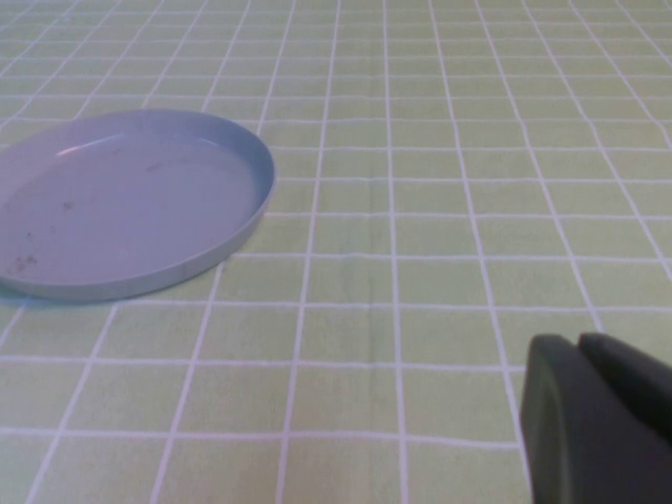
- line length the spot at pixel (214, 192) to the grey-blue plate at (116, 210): 6 centimetres
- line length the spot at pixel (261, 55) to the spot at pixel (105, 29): 19 centimetres
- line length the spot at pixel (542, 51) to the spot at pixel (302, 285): 38 centimetres
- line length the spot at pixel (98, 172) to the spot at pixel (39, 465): 23 centimetres
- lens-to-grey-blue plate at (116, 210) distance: 41 centimetres
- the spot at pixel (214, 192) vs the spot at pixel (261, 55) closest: The spot at pixel (214, 192)
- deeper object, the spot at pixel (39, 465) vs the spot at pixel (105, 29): The spot at pixel (105, 29)
